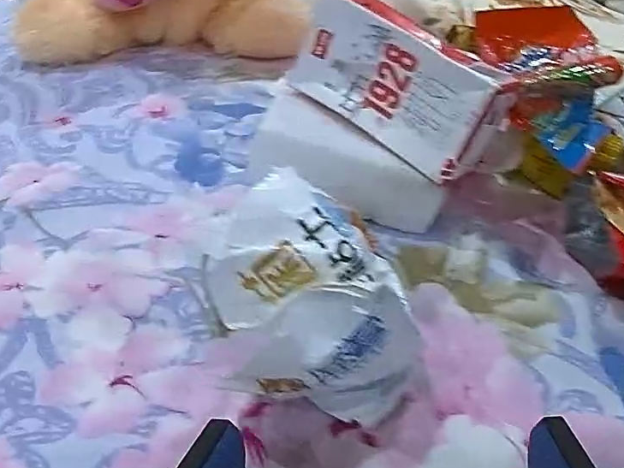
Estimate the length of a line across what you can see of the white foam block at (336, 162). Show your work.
Physical size ≈ 7.8 cm
Edges: (260, 127), (438, 210)
Apparent size = √((438 − 260)² + (210 − 127)²) = 196 px
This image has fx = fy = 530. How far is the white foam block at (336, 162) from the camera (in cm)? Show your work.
Distance = focal length × physical size / apparent size = 530 × 7.8 / 196 = 21.1 cm
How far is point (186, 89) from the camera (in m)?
0.274
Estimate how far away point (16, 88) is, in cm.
24.8
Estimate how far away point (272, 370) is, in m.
0.122
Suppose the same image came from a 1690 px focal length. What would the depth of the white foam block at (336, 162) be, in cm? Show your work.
Distance = focal length × physical size / apparent size = 1690 × 7.8 / 196 = 67.3 cm
